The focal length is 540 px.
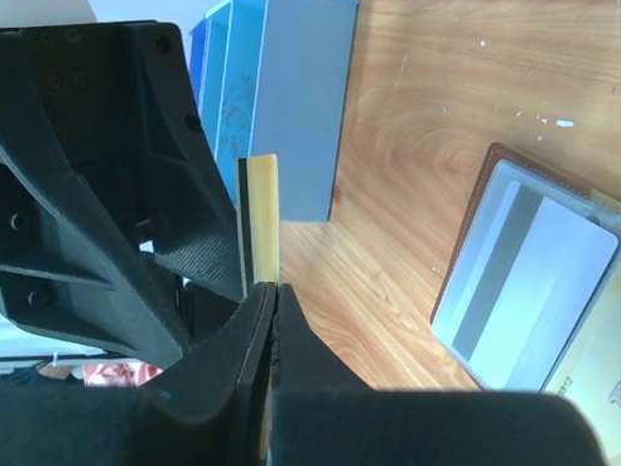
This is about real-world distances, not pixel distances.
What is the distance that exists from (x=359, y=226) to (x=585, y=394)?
0.648 feet

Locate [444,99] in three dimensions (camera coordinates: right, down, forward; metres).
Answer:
(0.073, -0.073, 0.298)

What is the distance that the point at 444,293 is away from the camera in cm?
26.8

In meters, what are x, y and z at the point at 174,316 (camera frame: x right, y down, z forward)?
(-0.042, 0.025, 0.165)

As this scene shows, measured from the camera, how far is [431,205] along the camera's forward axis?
305 mm

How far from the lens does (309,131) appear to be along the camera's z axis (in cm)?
38.8

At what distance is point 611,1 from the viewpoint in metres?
0.21

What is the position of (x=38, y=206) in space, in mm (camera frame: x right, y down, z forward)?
(-94, -9, 184)

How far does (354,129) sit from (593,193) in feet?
0.65

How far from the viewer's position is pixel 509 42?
0.26 metres

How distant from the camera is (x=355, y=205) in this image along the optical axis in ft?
1.25

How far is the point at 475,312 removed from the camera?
252 mm

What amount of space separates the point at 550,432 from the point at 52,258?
0.602ft

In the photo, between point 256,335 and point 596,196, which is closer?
point 256,335

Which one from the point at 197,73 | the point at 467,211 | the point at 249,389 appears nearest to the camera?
the point at 249,389

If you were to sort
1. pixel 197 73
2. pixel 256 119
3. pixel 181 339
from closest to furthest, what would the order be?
1. pixel 181 339
2. pixel 256 119
3. pixel 197 73

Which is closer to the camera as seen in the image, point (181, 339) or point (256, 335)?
point (256, 335)

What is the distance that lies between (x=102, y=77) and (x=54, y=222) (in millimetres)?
57

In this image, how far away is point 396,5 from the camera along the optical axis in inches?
13.59

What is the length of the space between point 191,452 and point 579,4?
243mm

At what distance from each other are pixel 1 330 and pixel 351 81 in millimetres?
336

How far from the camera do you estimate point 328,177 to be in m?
0.40
